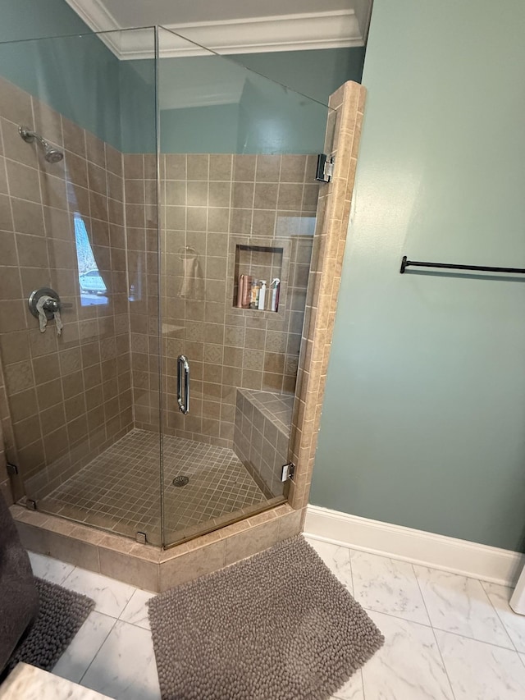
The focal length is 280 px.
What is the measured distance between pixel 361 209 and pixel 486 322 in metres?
0.66

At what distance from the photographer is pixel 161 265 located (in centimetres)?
166

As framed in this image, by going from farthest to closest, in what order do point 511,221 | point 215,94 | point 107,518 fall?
1. point 215,94
2. point 107,518
3. point 511,221

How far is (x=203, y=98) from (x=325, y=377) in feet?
5.62

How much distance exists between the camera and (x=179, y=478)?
1562 mm

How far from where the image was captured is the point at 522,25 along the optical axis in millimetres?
868

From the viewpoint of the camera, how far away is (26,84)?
3.94ft

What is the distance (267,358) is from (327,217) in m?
0.99

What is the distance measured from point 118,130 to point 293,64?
41.6 inches

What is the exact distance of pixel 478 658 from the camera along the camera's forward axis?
3.33 ft

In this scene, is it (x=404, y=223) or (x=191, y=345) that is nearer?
(x=404, y=223)

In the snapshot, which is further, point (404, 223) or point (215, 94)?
point (215, 94)

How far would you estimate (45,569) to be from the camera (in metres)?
1.20

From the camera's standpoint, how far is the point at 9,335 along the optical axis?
1.26 meters

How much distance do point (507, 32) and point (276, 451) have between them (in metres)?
1.84

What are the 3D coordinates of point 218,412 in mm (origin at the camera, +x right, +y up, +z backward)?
(-314, -446, -1975)

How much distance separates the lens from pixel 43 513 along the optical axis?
1.28 meters

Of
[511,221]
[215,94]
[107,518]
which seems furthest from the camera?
[215,94]

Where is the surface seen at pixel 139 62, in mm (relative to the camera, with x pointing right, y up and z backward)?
(-618, 1437, -1383)

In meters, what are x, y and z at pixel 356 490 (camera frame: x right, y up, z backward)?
(0.46, -0.69, -1.36)

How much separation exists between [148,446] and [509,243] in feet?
6.94

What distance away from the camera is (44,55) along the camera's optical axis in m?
1.24

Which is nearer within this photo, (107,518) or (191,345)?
(107,518)
